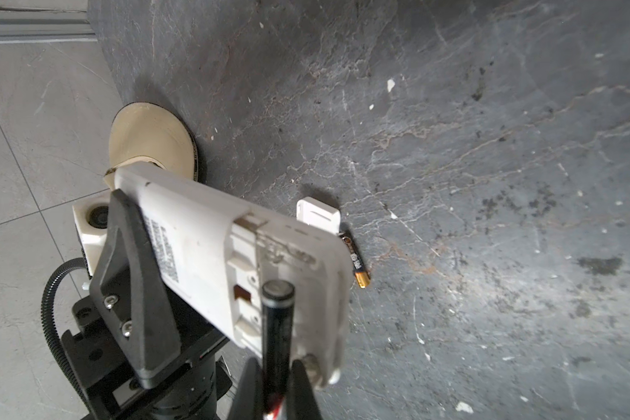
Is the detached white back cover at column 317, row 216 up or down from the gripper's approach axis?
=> Down
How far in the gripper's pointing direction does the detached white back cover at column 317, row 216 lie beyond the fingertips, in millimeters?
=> 147 millimeters
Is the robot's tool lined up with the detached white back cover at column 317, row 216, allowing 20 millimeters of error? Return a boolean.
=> False
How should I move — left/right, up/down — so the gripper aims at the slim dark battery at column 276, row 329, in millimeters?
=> Right 1 millimeter, up 25 millimeters
